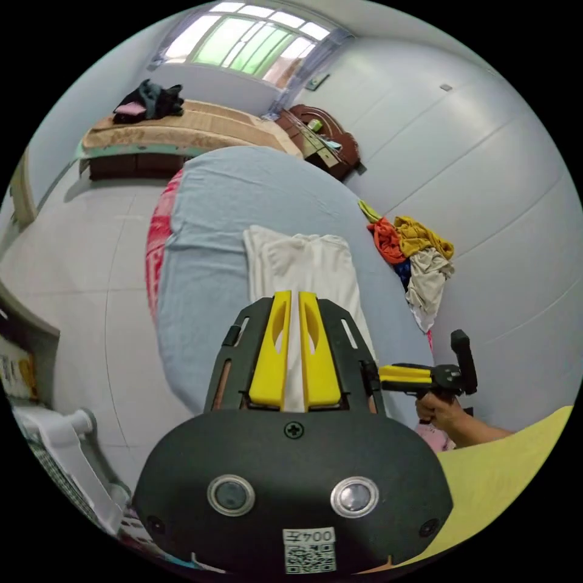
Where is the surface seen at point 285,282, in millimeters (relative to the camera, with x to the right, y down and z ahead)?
(-20, -37, 401)

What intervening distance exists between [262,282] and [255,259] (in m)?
0.056

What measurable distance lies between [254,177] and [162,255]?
1.592 ft

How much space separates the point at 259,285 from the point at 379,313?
0.491 m

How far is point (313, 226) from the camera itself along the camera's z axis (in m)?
0.621

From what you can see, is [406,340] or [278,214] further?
[406,340]

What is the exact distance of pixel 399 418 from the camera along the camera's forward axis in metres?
0.464

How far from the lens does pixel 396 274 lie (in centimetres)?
95.6

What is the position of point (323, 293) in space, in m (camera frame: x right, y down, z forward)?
(0.079, -0.011, 0.460)

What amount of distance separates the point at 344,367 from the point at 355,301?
1.536 ft

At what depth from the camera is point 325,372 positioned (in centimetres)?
7.1

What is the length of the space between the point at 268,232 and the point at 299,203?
0.330 metres

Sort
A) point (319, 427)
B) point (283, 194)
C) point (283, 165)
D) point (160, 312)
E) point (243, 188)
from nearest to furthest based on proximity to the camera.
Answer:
1. point (319, 427)
2. point (160, 312)
3. point (243, 188)
4. point (283, 194)
5. point (283, 165)

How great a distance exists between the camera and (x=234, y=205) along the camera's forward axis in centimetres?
43.8

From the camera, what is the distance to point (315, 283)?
1.519 feet

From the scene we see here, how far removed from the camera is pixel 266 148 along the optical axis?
2.495 ft

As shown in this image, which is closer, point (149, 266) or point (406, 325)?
point (149, 266)

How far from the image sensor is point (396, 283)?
0.892 m

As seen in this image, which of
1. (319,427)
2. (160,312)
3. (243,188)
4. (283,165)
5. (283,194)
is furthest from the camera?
(283,165)

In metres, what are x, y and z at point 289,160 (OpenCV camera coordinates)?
(-0.028, -0.823, 0.834)

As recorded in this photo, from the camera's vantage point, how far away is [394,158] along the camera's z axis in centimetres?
121.5

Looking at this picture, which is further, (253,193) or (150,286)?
(253,193)

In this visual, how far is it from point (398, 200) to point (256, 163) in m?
1.387
